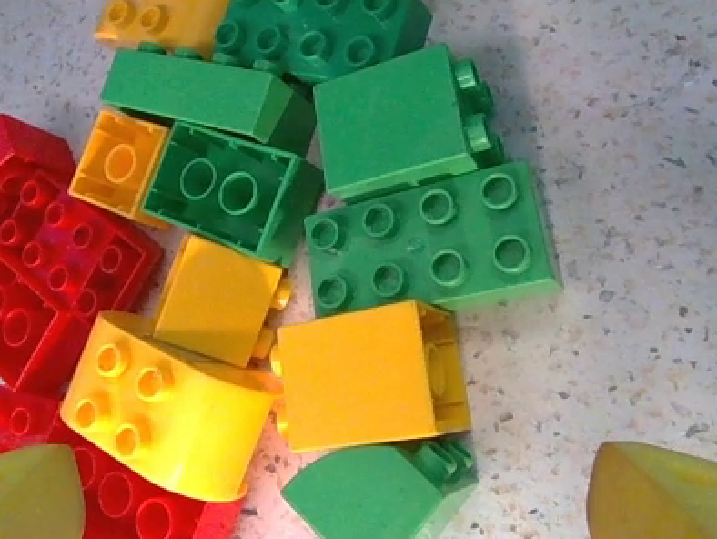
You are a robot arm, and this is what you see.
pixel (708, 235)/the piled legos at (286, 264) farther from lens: piled legos at (286, 264)
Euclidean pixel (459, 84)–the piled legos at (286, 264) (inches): 3
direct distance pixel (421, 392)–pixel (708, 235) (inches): 3
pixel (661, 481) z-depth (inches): 3
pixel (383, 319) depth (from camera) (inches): 7
